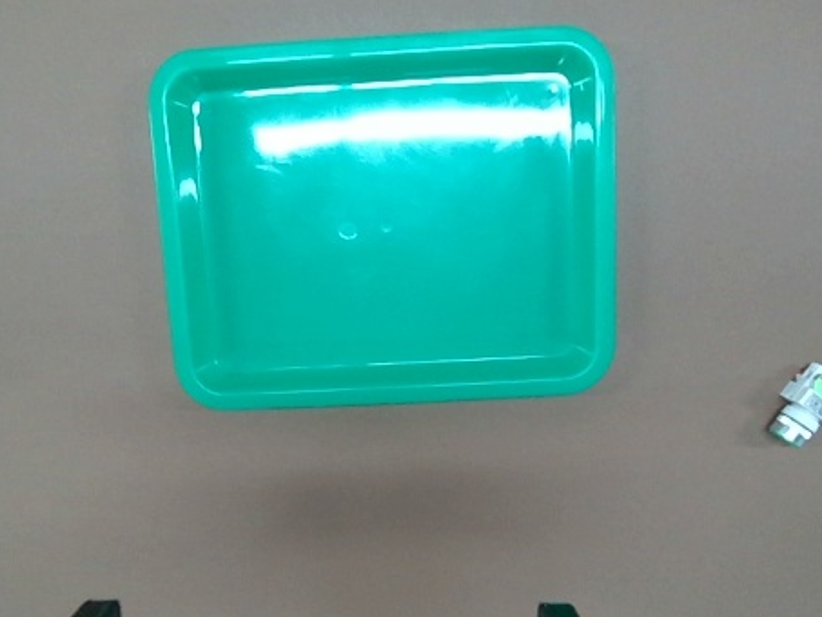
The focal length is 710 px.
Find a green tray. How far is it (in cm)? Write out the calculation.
Pixel: (389, 207)
Opposite edges: (162, 231), (614, 207)
Apparent size = √((614 - 162)² + (231 - 207)²) = 453 px
True size ≈ 33.1 cm
Distance = focal length · true size / apparent size = 710 · 33.1 / 453 = 51.9 cm
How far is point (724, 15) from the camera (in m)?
0.509
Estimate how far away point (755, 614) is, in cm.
58.7
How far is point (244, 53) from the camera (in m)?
0.503
